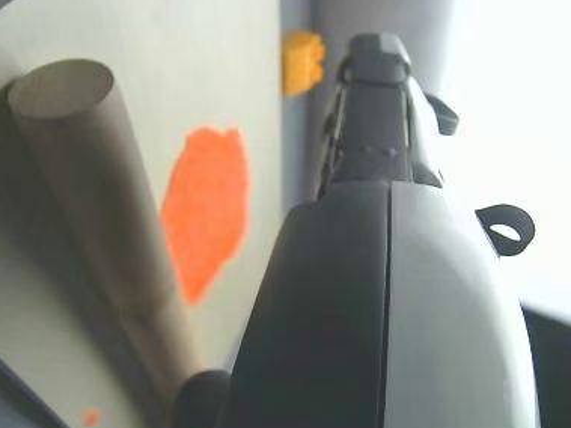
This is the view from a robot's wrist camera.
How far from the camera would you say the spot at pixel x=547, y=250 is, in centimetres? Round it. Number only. 48
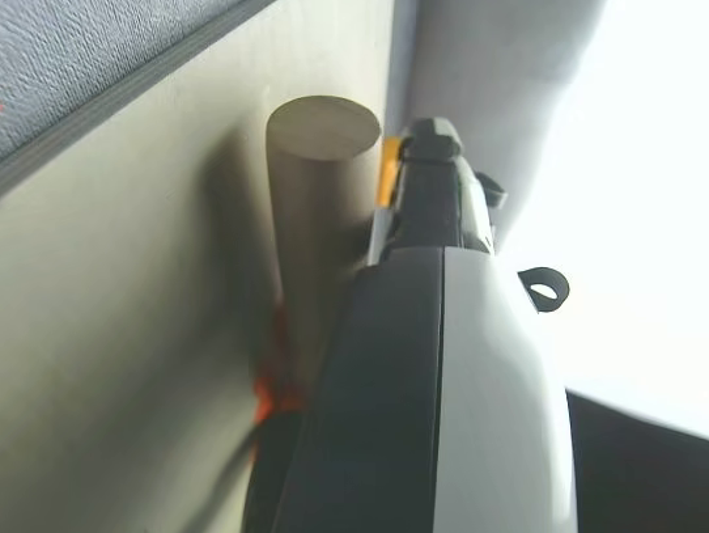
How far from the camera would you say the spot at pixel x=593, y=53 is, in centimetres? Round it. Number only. 25
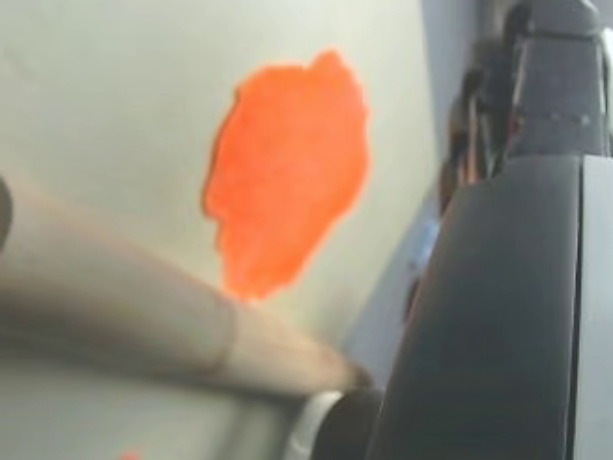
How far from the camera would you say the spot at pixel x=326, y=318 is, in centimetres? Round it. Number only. 32
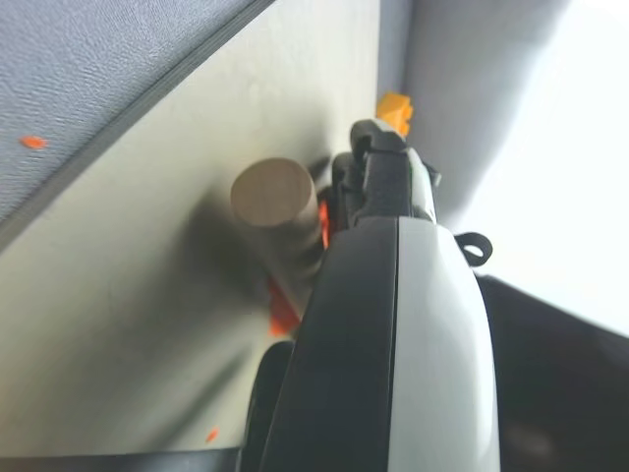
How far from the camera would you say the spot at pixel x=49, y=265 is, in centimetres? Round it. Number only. 7
